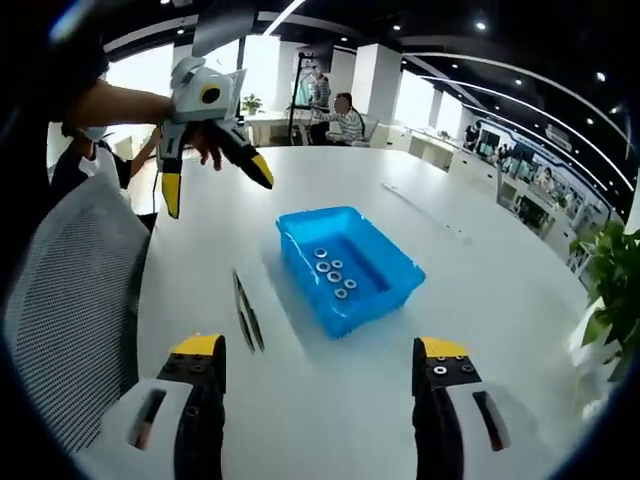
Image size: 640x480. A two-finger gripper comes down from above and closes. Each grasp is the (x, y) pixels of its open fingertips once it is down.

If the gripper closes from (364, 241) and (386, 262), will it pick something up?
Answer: No

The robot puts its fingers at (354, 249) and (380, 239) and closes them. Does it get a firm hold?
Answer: Yes

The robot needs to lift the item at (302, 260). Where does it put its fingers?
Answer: [[304, 319], [333, 294]]

